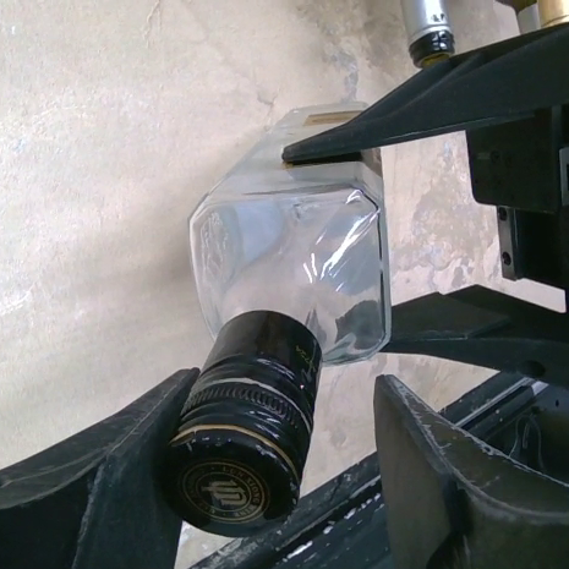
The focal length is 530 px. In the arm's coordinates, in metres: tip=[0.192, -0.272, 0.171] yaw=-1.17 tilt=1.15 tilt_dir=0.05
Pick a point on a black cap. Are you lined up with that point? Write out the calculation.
Black cap: at (247, 430)
Where the gripper would land, going straight down: (288, 383)
Gap right in the picture ≈ -0.028 m
Gap up in the picture ≈ -0.011 m
Picture right, in the arm's axes = (cos(yaw), sin(yaw)) = (cos(-1.17), sin(-1.17)) = (0.390, -0.921)
Picture up, in the arm's axes = (-sin(yaw), cos(yaw)) = (0.921, 0.390)
Move = gap right · picture right + gap up · picture up = -0.028 · (0.390, -0.921) + (-0.011) · (0.921, 0.390) = (-0.021, 0.021) m
Goal = tip + move = (0.192, -0.272) + (-0.021, 0.021) = (0.171, -0.251) m
Length of the move = √((-0.021)² + 0.021²) = 0.030 m
Lined up (within 0.02 m)? 0.030 ≥ 0.02, so no
